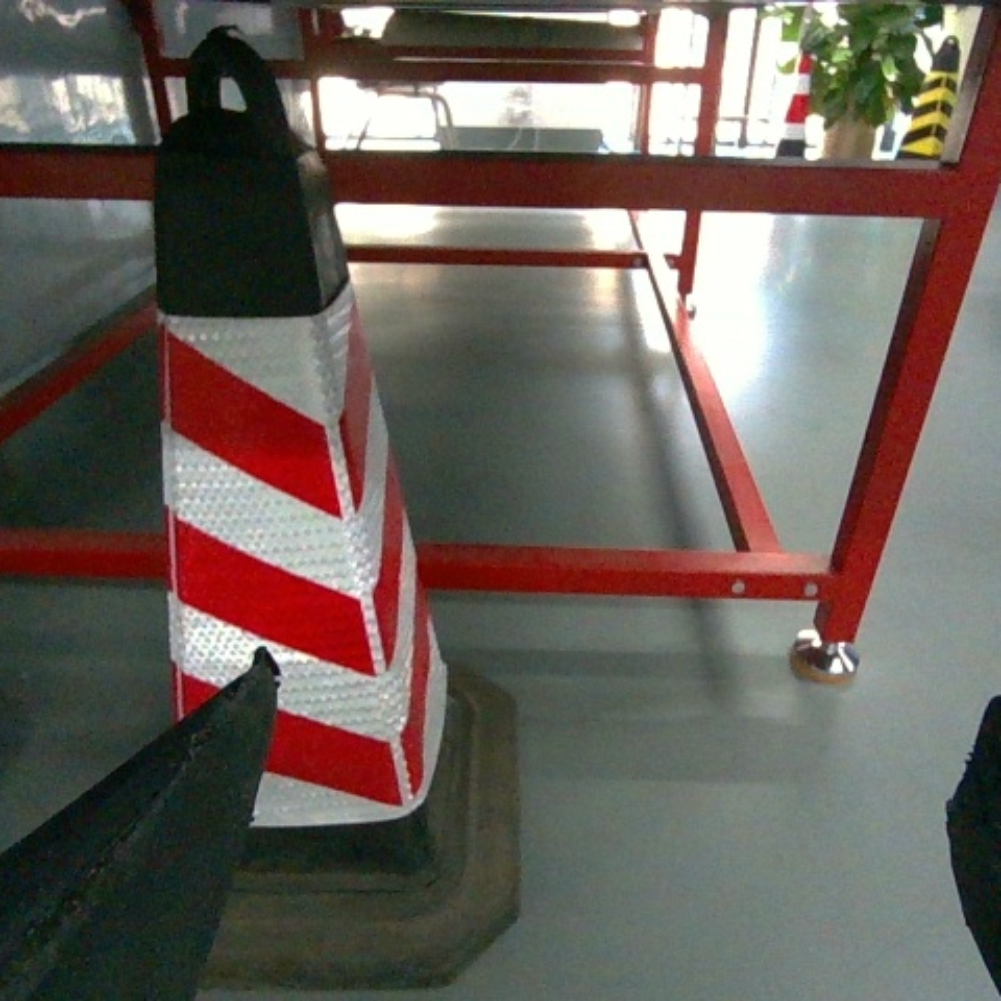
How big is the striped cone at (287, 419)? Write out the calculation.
Real size: about 52.3 cm
Opposite edges: (260, 88), (321, 821)
Size in pixels = sqrt((321 - 260)^2 + (821 - 88)^2) = 736 px
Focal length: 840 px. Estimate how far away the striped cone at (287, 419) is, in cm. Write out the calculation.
Distance from the camera = focal length * real size / size in pixels = 840 * 52.3 / 736 = 59.7 cm
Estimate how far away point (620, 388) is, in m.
1.69
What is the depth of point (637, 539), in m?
1.20
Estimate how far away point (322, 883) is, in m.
0.69
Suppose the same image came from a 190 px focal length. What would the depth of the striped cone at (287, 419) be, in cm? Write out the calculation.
Distance from the camera = focal length * real size / size in pixels = 190 * 52.3 / 736 = 13.5 cm
